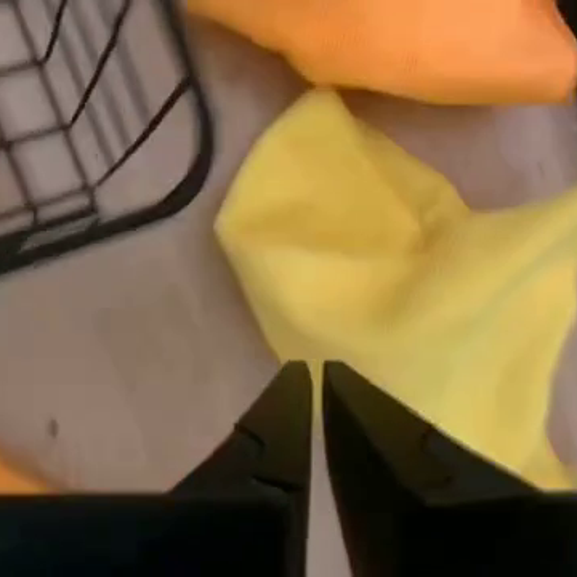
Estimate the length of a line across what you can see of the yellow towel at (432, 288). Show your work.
Real span ≈ 16.4 cm
Edges: (216, 231), (571, 325)
Apparent span = √((571 − 216)² + (325 − 231)²) = 367 px
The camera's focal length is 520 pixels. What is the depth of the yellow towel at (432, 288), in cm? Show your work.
Distance from the camera = focal length × real span ÷ apparent span = 520 × 16.4 ÷ 367 = 23.2 cm
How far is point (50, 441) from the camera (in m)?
0.23
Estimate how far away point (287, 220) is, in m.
0.24
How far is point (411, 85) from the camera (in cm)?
22.2
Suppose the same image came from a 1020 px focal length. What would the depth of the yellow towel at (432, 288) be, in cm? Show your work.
Distance from the camera = focal length × real span ÷ apparent span = 1020 × 16.4 ÷ 367 = 45.6 cm
